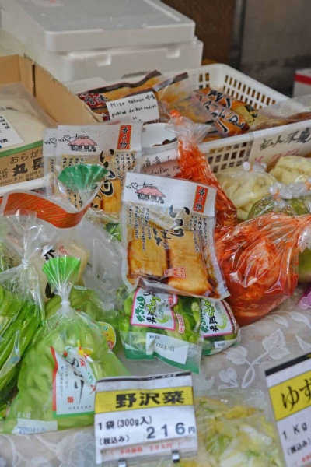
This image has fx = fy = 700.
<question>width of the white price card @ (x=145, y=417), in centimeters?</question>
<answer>13.1 cm</answer>
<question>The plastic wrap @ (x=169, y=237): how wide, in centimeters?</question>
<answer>15.9 cm</answer>
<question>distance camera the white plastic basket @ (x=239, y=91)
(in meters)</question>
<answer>1.695 m</answer>
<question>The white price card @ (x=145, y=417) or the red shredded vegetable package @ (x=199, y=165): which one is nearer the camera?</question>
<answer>the white price card</answer>
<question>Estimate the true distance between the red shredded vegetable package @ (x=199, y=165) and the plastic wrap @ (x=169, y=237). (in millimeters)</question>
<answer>173 mm</answer>
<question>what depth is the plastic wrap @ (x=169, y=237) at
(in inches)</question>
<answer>46.2 in</answer>
